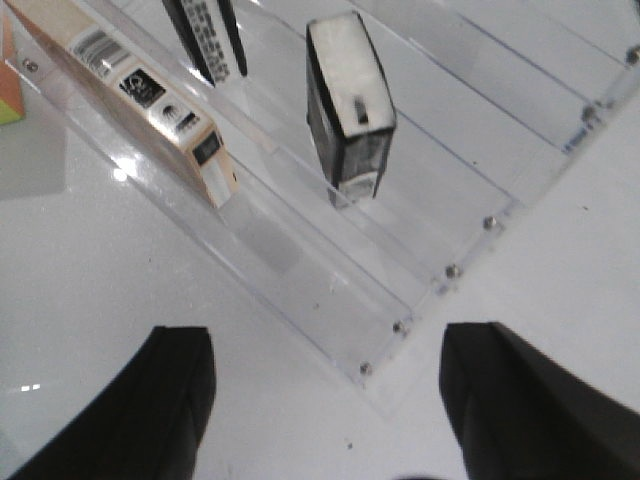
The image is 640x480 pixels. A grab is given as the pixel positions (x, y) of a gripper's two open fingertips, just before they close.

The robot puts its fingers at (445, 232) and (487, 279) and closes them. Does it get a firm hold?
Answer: Yes

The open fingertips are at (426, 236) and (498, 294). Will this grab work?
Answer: Yes

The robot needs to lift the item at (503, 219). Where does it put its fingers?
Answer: [[441, 238], [490, 277]]

